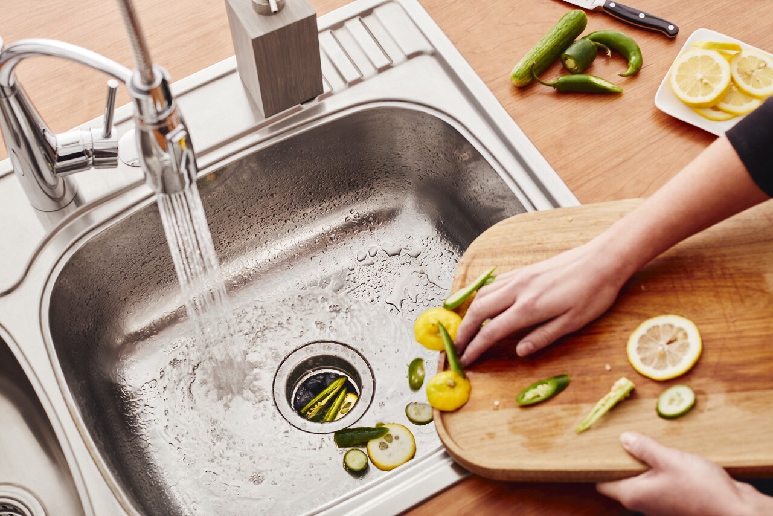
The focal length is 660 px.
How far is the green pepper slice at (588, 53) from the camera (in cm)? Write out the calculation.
Edges: (564, 68), (603, 44)
Actual span: about 8.0 cm
Apparent span = sqrt((603 - 564)^2 + (68 - 44)^2) = 46 px
Depth = focal length * actual span / apparent span = 660 * 8.0 / 46 = 114.8 cm
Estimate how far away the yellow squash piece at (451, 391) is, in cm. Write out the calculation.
Edges: (425, 390), (471, 390)
Actual span: about 6.0 cm
Apparent span = 471 - 425 = 46 px
Depth = focal length * actual span / apparent span = 660 * 6.0 / 46 = 86.1 cm
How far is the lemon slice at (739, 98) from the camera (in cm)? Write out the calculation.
Edges: (729, 86), (759, 105)
Actual span: about 5.9 cm
Apparent span = sqrt((759 - 729)^2 + (105 - 86)^2) = 36 px
Depth = focal length * actual span / apparent span = 660 * 5.9 / 36 = 108.2 cm
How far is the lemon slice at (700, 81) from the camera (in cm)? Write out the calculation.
Edges: (669, 78), (730, 78)
Actual span: about 10.2 cm
Apparent span = 730 - 669 = 61 px
Depth = focal length * actual span / apparent span = 660 * 10.2 / 61 = 110.4 cm
